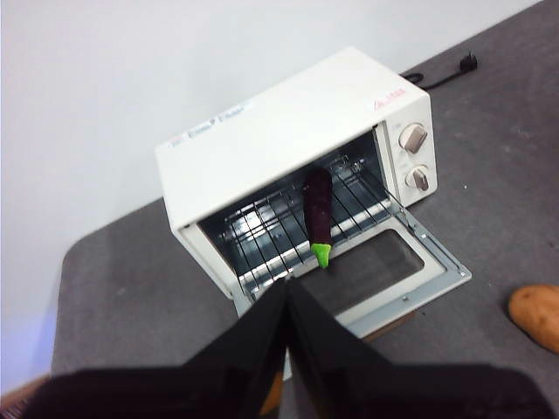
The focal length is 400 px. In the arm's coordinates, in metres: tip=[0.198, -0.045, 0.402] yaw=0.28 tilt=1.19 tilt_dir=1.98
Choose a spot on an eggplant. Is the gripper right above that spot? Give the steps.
Eggplant: pixel (318, 202)
Spot straight below the gripper: below the image
Error right in the image ≈ -0.042 m
Error up in the image ≈ 0.339 m
Image right, in the arm's axes = (cos(yaw), sin(yaw)) = (cos(0.28), sin(0.28)) = (0.961, 0.276)
Image up, in the arm's axes = (-sin(yaw), cos(yaw)) = (-0.276, 0.961)
Move = error right · image right + error up · image up = -0.042 · (0.961, 0.276) + 0.339 · (-0.276, 0.961) = (-0.134, 0.314) m
New position = tip + move = (0.198, -0.045) + (-0.134, 0.314) = (0.064, 0.269) m
Distance to move = √((-0.134)² + 0.314²) = 0.341 m
Lined up (within 0.02 m)? 0.341 ≥ 0.02, so no
